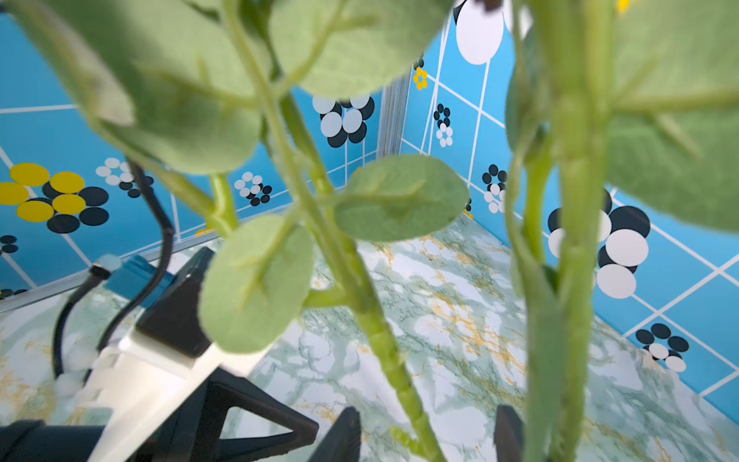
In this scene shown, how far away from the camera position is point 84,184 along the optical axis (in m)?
0.47

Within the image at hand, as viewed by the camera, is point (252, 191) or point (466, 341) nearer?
point (466, 341)

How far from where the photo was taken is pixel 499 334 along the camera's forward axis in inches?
17.42

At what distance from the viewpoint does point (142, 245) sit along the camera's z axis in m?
0.55

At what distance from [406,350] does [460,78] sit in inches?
17.32

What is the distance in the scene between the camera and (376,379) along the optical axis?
38.5 cm

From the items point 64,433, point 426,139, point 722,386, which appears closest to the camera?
point 64,433

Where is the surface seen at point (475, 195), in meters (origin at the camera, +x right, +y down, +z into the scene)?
(0.214, -0.066, 0.601)

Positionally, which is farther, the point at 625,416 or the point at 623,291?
the point at 623,291

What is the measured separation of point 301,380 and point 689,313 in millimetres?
525

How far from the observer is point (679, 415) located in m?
0.37

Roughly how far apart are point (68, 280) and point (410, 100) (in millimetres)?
610

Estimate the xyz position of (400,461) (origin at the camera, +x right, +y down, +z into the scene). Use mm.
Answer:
(34, 227, 323)

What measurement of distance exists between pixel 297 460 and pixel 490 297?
337 mm

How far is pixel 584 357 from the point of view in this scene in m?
0.07

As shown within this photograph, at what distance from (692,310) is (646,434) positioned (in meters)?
0.17

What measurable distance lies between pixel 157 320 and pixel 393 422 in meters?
0.30

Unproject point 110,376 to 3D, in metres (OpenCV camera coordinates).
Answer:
(-0.102, 0.055, 0.144)

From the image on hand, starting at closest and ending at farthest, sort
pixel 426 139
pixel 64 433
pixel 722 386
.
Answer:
pixel 64 433 < pixel 722 386 < pixel 426 139

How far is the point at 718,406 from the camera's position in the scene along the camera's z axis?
0.37 meters

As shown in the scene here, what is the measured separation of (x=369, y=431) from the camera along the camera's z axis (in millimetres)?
343

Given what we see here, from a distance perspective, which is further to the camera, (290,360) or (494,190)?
(494,190)

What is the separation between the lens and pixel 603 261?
0.44 meters
